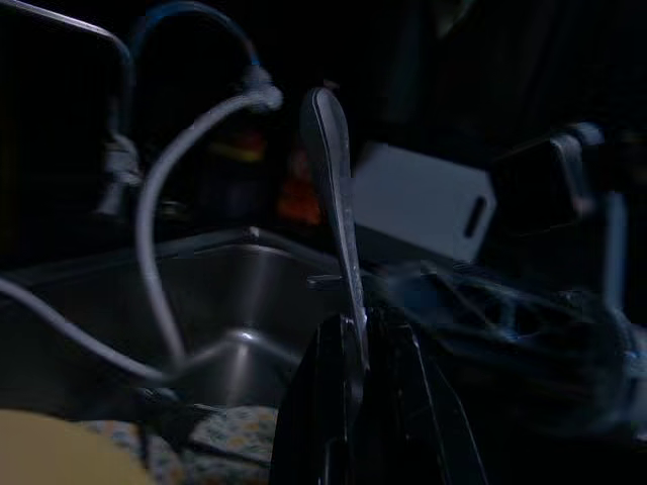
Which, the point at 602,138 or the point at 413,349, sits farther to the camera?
the point at 602,138

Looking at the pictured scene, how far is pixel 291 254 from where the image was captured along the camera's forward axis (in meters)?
0.702

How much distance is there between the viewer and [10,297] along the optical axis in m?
0.373

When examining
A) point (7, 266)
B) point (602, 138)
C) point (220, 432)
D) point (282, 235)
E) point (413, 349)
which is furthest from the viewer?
point (282, 235)

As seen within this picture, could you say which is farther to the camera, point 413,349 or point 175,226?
point 175,226

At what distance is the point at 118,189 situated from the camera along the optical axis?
49.0 centimetres

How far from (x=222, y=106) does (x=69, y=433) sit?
0.379m

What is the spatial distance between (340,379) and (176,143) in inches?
16.80

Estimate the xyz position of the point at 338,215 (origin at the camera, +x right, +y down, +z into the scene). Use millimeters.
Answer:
(3, -6, 104)

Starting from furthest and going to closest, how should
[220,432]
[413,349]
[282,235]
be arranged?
[282,235], [220,432], [413,349]

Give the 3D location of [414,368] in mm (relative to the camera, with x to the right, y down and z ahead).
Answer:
(18, 26, 83)

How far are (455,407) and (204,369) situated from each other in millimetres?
608

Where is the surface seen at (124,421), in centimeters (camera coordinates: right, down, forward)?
(-24.7, 22.2, 49.5)

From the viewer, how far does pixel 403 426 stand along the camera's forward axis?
0.232ft

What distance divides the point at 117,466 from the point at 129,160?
1.244 feet

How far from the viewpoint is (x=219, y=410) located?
0.568 meters

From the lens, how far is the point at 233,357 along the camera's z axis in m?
0.666

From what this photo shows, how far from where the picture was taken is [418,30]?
2.811 feet

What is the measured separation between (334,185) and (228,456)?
50.8 centimetres

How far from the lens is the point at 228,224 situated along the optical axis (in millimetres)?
687

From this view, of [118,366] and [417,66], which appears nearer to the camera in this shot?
[118,366]

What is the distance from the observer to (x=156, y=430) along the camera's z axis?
0.502 meters
